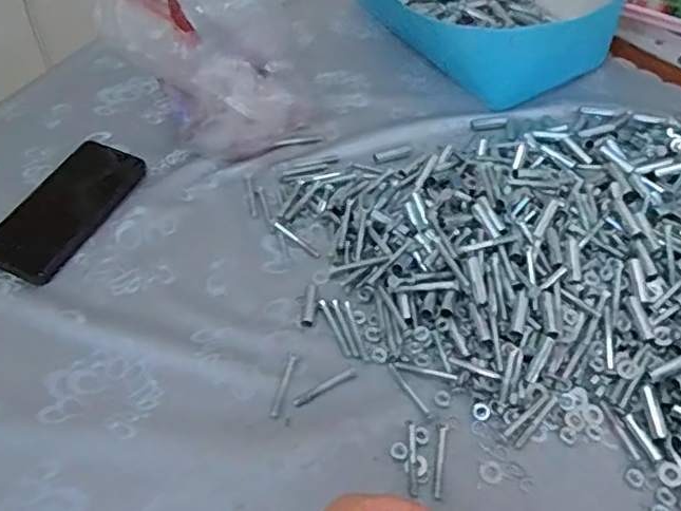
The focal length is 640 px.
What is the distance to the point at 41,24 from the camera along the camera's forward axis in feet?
4.33

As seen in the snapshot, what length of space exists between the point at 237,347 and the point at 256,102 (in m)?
0.24

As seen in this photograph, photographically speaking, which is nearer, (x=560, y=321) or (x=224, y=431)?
(x=224, y=431)

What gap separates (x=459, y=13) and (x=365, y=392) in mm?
507

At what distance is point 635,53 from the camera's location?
85.8 centimetres

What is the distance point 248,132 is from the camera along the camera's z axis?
0.64m

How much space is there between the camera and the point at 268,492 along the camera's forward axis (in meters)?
0.46

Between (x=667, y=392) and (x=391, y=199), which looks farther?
(x=391, y=199)

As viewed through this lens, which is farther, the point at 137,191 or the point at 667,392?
the point at 137,191

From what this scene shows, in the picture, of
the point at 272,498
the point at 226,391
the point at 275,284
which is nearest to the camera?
the point at 272,498

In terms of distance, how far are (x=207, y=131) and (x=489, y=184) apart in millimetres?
282

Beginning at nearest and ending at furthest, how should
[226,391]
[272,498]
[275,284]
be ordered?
[272,498] < [226,391] < [275,284]

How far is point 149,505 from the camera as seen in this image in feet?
1.46

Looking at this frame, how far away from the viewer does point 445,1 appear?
807mm

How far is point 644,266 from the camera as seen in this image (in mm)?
551

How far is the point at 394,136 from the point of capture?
2.312ft

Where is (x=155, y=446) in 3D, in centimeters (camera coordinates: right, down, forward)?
(-13.6, 14.0, 47.0)

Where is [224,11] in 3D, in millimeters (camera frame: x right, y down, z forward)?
(-110, -230, 603)

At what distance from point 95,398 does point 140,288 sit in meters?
0.11

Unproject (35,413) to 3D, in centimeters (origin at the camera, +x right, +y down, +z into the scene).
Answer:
(-23.1, 12.0, 48.2)

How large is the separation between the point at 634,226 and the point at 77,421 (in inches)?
19.28

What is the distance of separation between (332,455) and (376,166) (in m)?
0.30

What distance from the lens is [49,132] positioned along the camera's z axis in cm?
66.8
